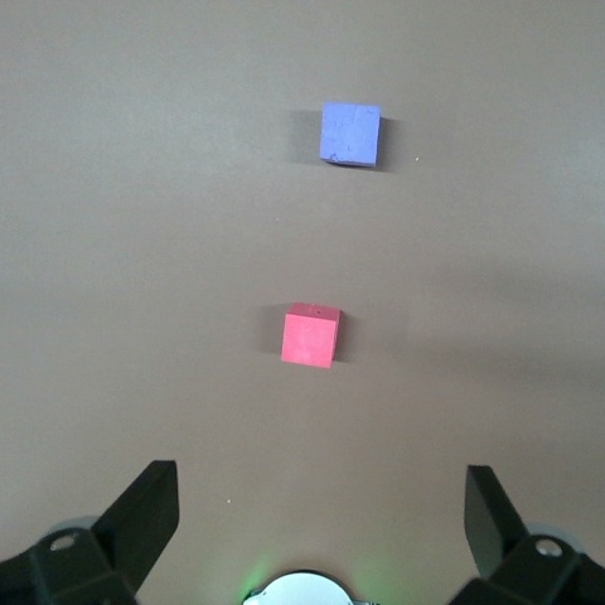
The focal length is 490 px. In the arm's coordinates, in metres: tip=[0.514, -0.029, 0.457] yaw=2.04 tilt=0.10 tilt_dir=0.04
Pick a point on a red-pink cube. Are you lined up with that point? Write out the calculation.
Red-pink cube: at (311, 324)
Where the gripper would land: (360, 290)
Offset right in the image ≈ -0.057 m
Offset up in the image ≈ -0.032 m
Image right, in the arm's axes = (cos(yaw), sin(yaw)) = (cos(2.04), sin(2.04)) = (-0.452, 0.892)
Image up, in the arm's axes = (-sin(yaw), cos(yaw)) = (-0.892, -0.452)
Move = offset right · image right + offset up · image up = -0.057 · (-0.452, 0.892) + (-0.032) · (-0.892, -0.452) = (0.054, -0.036) m
New position = tip + move = (0.514, -0.029) + (0.054, -0.036) = (0.568, -0.065) m
Length of the move = √(0.054² + (-0.036)²) = 0.065 m
Lined up (within 0.02 m)? 0.065 ≥ 0.02, so no
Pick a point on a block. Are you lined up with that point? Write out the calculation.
Block: at (351, 126)
Where the gripper would land: (360, 290)
Offset right in the image ≈ -0.006 m
Offset up in the image ≈ 0.187 m
Image right, in the arm's axes = (cos(yaw), sin(yaw)) = (cos(2.04), sin(2.04)) = (-0.452, 0.892)
Image up, in the arm's axes = (-sin(yaw), cos(yaw)) = (-0.892, -0.452)
Move = offset right · image right + offset up · image up = -0.006 · (-0.452, 0.892) + 0.187 · (-0.892, -0.452) = (-0.164, -0.090) m
New position = tip + move = (0.514, -0.029) + (-0.164, -0.090) = (0.350, -0.119) m
Length of the move = √((-0.164)² + (-0.090)²) = 0.187 m
Lined up (within 0.02 m)? 0.187 ≥ 0.02, so no
